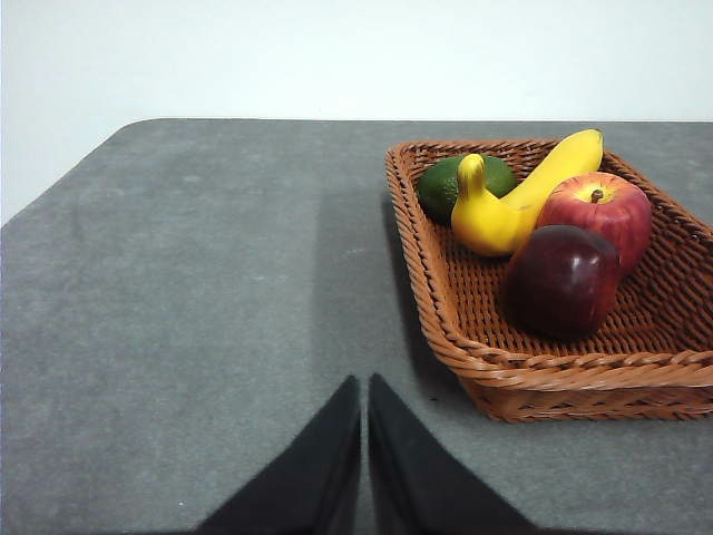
[INFO] closer to viewer the surface at (50, 302) vs the surface at (155, 210): surface at (50, 302)
[INFO] measured depth of the surface at (541, 216) (mm): 343
[INFO] front-most of the surface at (375, 114), the surface at (562, 310): surface at (562, 310)
[INFO] the surface at (165, 264) distance from viewpoint (mm): 385
[INFO] straight-line distance the surface at (562, 310) to the surface at (165, 264) (mm): 281
[INFO] d(the surface at (375, 114), the surface at (194, 194)) (mm): 313
[INFO] line length the surface at (50, 302) to the surface at (541, 216) (mm): 336
[INFO] the surface at (194, 194) depth (mm): 491
